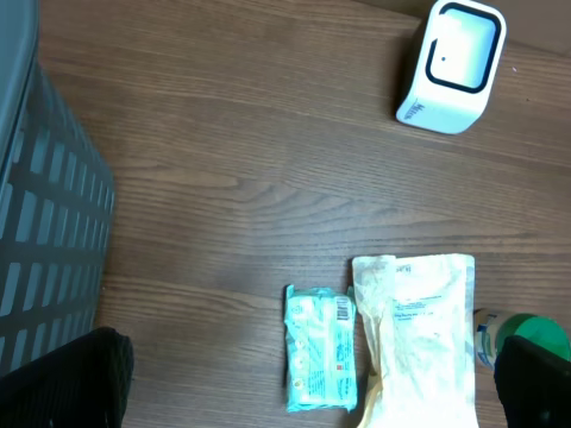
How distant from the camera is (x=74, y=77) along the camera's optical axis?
433 mm

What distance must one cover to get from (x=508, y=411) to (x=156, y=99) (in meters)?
0.439

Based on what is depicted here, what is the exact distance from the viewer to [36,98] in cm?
19.6

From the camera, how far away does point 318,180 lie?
1.460ft

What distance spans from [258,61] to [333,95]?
0.097 meters

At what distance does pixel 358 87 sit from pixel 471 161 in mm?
169

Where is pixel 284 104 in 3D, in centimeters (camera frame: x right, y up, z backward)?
(0.0, 12.9, -45.4)

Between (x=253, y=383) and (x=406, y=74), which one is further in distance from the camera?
(x=406, y=74)

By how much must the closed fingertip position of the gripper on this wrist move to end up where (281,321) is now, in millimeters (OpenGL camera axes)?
(-9, -82, -322)

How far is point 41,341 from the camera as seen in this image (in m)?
0.245

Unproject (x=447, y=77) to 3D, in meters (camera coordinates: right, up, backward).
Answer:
(0.176, 0.147, -0.406)

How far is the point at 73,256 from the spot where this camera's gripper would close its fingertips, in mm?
246

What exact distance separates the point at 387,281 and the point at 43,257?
31.1 centimetres

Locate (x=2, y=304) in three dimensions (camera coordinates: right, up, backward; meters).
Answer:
(-0.133, -0.043, -0.190)

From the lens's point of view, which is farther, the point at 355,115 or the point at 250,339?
the point at 355,115

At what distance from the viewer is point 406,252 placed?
442 mm

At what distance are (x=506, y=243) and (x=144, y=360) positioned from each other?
43.3 centimetres

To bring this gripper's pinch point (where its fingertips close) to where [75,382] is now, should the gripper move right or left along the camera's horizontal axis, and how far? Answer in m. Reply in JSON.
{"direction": "left", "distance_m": 0.048}

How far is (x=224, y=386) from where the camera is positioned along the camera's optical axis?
401 millimetres

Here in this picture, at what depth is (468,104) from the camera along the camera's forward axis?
16.12 inches

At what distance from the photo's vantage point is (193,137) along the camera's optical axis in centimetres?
43.7

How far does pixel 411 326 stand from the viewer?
0.404 metres

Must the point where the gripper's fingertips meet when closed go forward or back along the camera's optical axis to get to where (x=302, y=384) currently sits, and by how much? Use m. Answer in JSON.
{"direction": "forward", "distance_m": 0.285}

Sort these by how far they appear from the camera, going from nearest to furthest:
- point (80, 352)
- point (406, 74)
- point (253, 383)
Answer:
point (80, 352) → point (253, 383) → point (406, 74)

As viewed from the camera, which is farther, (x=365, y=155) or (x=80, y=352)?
(x=365, y=155)

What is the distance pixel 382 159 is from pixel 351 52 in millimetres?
140

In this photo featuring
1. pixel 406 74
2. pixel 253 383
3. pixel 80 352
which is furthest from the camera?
pixel 406 74
